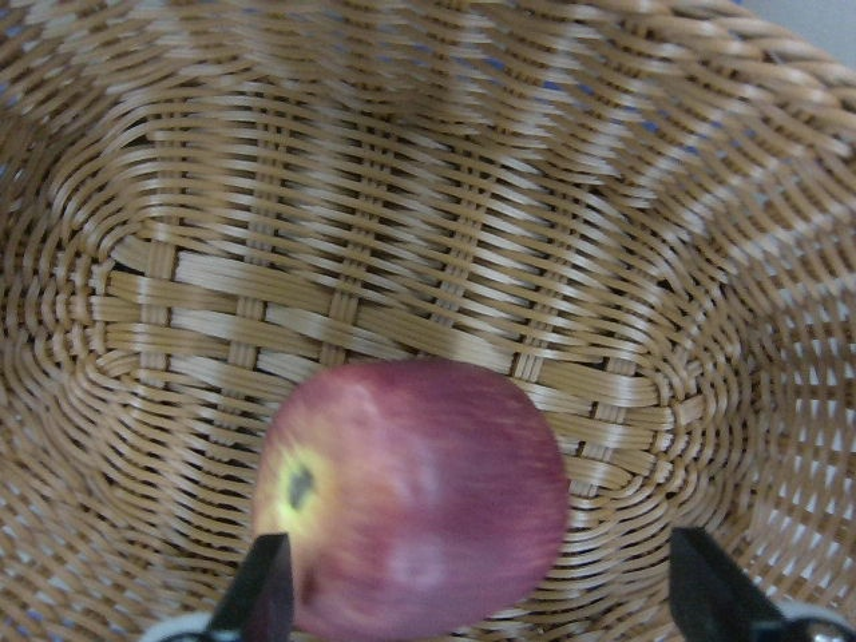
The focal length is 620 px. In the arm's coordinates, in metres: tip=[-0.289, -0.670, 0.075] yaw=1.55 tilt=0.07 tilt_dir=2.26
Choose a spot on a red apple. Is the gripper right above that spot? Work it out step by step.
Red apple: at (415, 502)
Spot straight below the gripper: (476, 544)
Offset right in the image ~ -0.016 m
Offset up in the image ~ 0.013 m
Image right, in the arm's axes = (cos(yaw), sin(yaw)) = (cos(1.55), sin(1.55)) = (0.021, 1.000)
Image up, in the arm's axes = (-sin(yaw), cos(yaw)) = (-1.000, 0.021)
Move = offset right * image right + offset up * image up = -0.016 * (0.021, 1.000) + 0.013 * (-1.000, 0.021) = (-0.013, -0.016) m
Target = tip + move = (-0.289, -0.670) + (-0.013, -0.016) = (-0.302, -0.686) m
Distance to move = sqrt((-0.013)**2 + (-0.016)**2) = 0.021 m
Lined up (within 0.02 m)? 0.021 >= 0.02, so no
